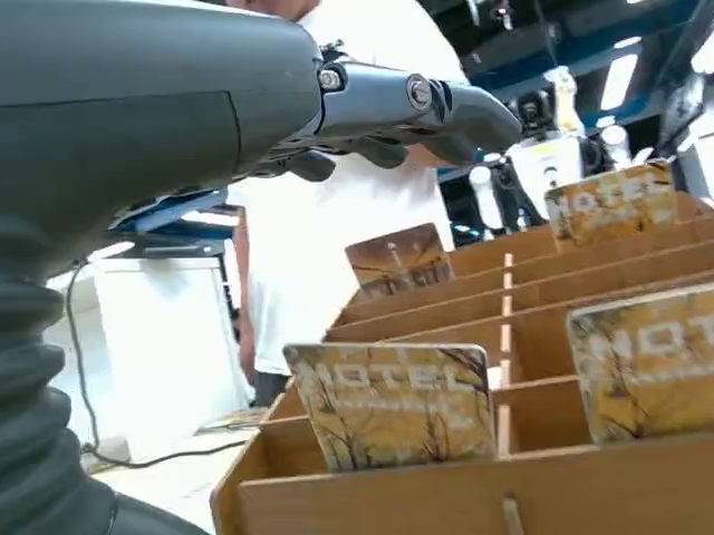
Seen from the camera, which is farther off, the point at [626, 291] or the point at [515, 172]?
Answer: the point at [515, 172]
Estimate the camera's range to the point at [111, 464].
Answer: approx. 0.58m
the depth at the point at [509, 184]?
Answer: approx. 1.80m
